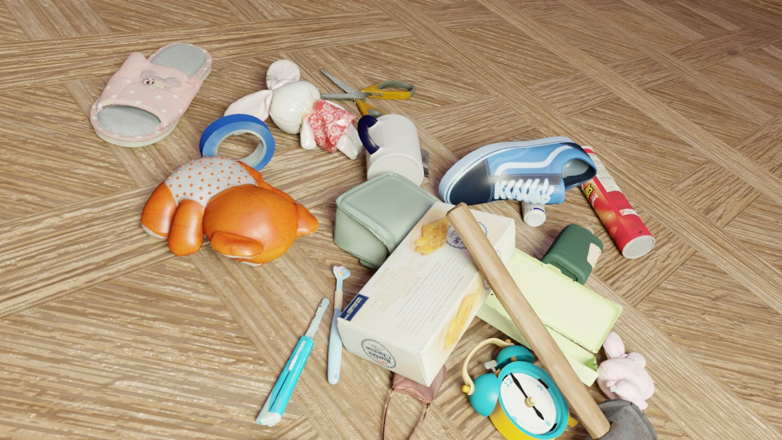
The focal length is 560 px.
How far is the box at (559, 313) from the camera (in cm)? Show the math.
Opposite edges: (480, 307), (597, 377)
Physical span across the view ≈ 16.3 cm
Apparent span = √((597 − 480)² + (377 − 307)²) = 136 px
Distance from the camera = focal length × physical span / apparent span = 560 × 16.3 / 136 = 67.1 cm
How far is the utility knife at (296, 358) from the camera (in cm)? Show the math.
Opposite edges: (328, 300), (263, 425)
Physical span across the view ≈ 14.3 cm
Apparent span = √((328 − 263)² + (425 − 300)²) = 141 px
Distance from the camera = focal length × physical span / apparent span = 560 × 14.3 / 141 = 56.8 cm
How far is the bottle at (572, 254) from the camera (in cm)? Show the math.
Opposite edges: (588, 229), (562, 273)
Physical span across the view ≈ 7.1 cm
Apparent span = √((588 − 562)² + (273 − 229)²) = 51 px
Distance from the camera = focal length × physical span / apparent span = 560 × 7.1 / 51 = 78.0 cm
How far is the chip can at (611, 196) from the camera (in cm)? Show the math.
Opposite edges: (582, 146), (652, 248)
Physical span across the view ≈ 20.0 cm
Apparent span = √((652 − 582)² + (248 − 146)²) = 124 px
Distance from the camera = focal length × physical span / apparent span = 560 × 20.0 / 124 = 90.3 cm
